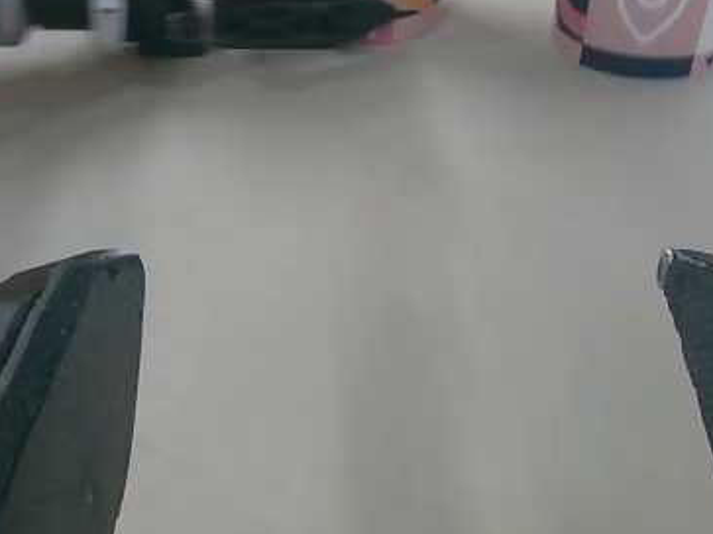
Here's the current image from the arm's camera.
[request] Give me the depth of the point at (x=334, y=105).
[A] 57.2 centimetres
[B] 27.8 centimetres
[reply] [B]
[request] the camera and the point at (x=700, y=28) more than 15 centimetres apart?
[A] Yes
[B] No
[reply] [A]
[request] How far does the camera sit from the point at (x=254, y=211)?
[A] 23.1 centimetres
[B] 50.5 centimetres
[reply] [A]
